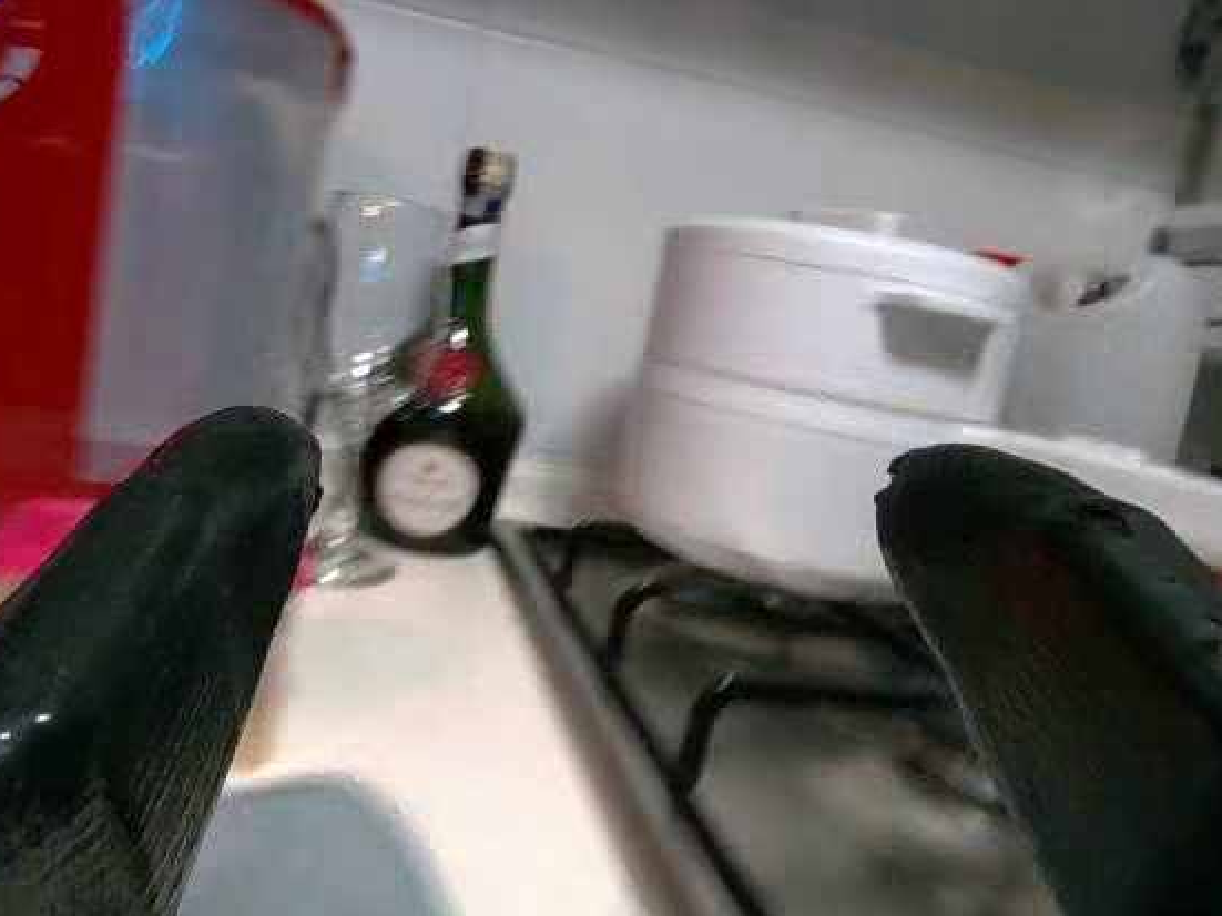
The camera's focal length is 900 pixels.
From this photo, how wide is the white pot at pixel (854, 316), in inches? 3.0 inches
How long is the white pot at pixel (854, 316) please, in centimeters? 17.5 centimeters
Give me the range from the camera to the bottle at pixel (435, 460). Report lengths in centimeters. 52.0 centimeters
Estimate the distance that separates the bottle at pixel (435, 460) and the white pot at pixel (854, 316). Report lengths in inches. 9.6 inches
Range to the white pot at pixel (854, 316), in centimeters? 40.9 centimeters
